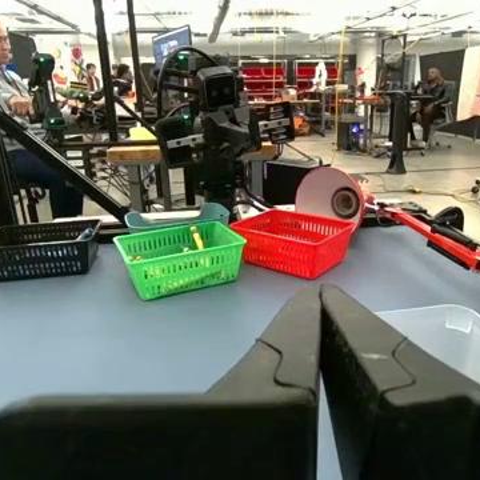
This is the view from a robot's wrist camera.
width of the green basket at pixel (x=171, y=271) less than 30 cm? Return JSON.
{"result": true}
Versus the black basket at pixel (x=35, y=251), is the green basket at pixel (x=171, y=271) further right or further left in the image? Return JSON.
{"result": "right"}
